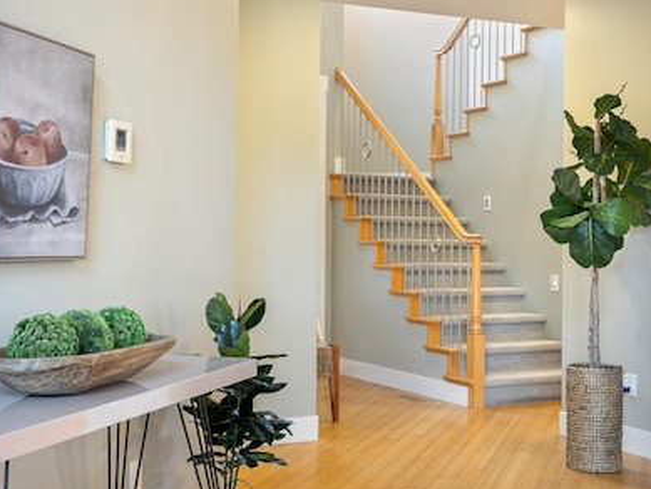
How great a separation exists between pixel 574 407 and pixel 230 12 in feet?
8.39

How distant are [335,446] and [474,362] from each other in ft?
5.05

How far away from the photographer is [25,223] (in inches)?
86.2

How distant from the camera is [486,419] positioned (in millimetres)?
5591

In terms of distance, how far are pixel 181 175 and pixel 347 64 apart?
21.3ft

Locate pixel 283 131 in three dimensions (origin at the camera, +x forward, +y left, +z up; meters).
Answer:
(4.78, 0.23, 0.62)

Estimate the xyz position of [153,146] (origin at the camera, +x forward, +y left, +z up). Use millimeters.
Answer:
(2870, 577, 328)

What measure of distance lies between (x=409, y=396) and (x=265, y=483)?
2446mm

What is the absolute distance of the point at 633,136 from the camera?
4.37 meters

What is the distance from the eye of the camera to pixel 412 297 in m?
6.52

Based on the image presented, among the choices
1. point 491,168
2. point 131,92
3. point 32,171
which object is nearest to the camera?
point 32,171

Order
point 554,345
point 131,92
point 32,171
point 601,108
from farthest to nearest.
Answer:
point 554,345, point 601,108, point 131,92, point 32,171

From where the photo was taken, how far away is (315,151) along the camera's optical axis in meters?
4.87

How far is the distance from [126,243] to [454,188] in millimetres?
5667

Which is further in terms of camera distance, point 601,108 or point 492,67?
point 492,67

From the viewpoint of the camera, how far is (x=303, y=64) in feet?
15.8

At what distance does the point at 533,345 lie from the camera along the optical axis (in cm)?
638

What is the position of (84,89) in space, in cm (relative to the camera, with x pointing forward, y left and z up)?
(242, 68, 44)

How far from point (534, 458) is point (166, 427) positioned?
2374mm

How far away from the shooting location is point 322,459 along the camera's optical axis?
14.8 feet

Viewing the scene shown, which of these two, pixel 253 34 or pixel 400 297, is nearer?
pixel 253 34

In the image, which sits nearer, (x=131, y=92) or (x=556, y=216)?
(x=131, y=92)

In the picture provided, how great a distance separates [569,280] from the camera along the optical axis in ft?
16.7
